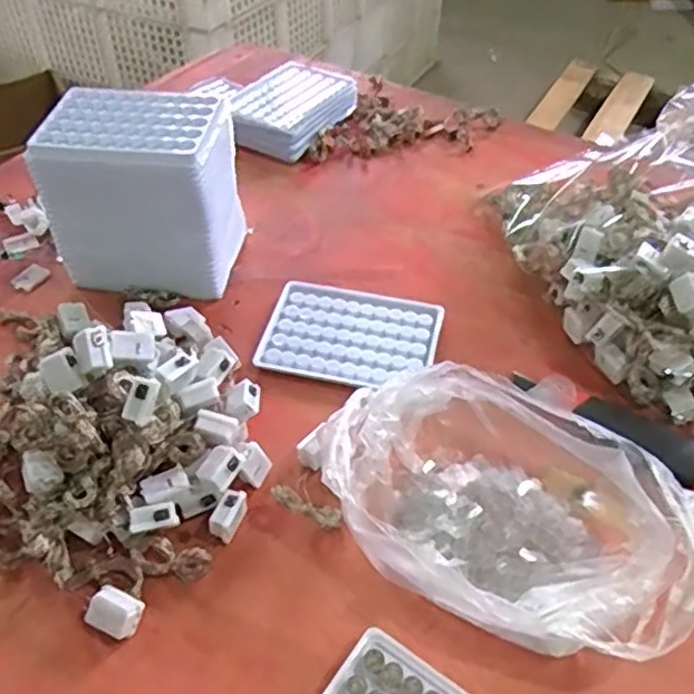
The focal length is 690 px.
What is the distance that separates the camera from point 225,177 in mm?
550

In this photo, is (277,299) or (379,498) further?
(277,299)

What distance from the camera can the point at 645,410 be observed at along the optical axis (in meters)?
0.49

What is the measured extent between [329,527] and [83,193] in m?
0.30

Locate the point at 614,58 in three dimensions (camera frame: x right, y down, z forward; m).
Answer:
(0.776, -0.838, 2.004)

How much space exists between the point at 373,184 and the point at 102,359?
362 mm

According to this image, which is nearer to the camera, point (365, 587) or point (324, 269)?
point (365, 587)

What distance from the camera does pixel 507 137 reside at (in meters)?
0.73

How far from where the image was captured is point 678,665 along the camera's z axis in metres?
0.38

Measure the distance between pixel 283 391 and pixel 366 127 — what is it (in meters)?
0.36

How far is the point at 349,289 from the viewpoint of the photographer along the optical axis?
0.57m

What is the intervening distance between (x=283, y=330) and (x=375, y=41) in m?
1.28

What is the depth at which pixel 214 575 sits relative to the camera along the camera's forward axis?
41.2cm

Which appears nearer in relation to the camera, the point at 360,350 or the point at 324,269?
the point at 360,350

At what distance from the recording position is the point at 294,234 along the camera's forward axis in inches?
24.65

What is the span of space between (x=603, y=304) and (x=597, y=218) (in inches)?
2.53

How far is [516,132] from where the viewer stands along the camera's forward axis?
0.74m

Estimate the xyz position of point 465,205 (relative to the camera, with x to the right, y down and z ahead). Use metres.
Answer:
(0.113, -0.135, 0.660)

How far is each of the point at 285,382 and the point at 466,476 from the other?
148 mm

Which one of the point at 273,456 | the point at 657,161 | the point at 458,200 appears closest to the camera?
the point at 273,456

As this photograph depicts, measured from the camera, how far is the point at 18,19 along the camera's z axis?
1.32 metres

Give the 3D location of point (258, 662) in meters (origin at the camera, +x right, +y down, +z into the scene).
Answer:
(-0.048, 0.170, 0.377)

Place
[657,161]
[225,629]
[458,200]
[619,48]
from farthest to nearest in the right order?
[619,48]
[458,200]
[657,161]
[225,629]
